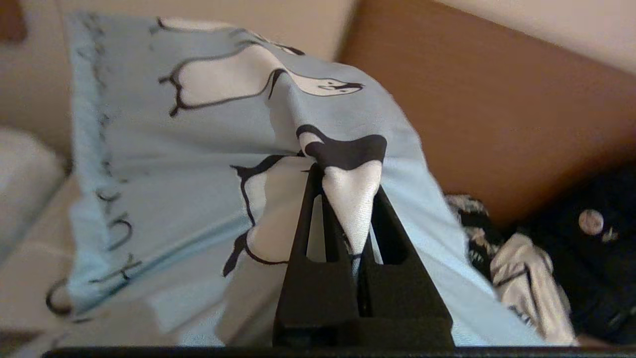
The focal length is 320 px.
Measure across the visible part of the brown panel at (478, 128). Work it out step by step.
Actual size ≈ 40.2 cm
Edge pixels: (455, 192), (514, 31)
Size in pixels = √((514 − 455)² + (192 − 31)²) = 171 px
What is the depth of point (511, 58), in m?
0.61
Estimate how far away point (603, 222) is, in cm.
73.9
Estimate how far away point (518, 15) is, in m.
0.58
